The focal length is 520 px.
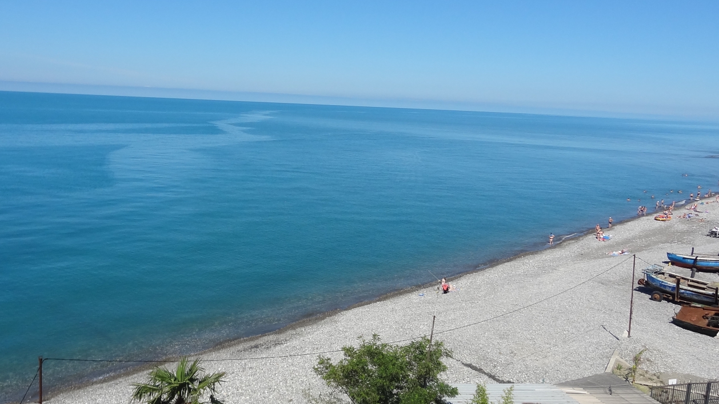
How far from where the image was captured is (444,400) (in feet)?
61.1

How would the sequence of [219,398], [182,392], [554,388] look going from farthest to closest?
[219,398] → [554,388] → [182,392]

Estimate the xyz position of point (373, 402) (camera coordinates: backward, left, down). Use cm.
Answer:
(-1658, -44, 647)

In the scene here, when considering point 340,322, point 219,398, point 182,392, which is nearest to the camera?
point 182,392

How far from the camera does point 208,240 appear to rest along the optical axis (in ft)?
180

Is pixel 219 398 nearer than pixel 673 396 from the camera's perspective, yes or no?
No

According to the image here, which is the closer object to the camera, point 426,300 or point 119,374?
point 119,374

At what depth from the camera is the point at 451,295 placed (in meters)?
41.8

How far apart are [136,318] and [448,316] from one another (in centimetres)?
2227

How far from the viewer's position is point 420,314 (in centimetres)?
3739

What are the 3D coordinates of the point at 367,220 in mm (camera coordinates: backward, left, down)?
(-66631, -956, 2411)

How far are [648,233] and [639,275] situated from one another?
20.0 metres

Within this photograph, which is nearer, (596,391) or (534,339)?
(596,391)

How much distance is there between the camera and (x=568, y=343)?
3188 centimetres

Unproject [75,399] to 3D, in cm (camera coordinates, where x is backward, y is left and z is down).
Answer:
(-2622, 1470, 1026)

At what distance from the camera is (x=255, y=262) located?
160ft

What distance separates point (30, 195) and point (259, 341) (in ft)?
171

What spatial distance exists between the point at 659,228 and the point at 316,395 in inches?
2213

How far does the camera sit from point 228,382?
89.5ft

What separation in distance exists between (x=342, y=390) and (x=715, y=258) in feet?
137

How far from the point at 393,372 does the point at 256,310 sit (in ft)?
78.5

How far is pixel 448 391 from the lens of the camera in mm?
17710

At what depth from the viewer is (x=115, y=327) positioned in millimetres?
34826
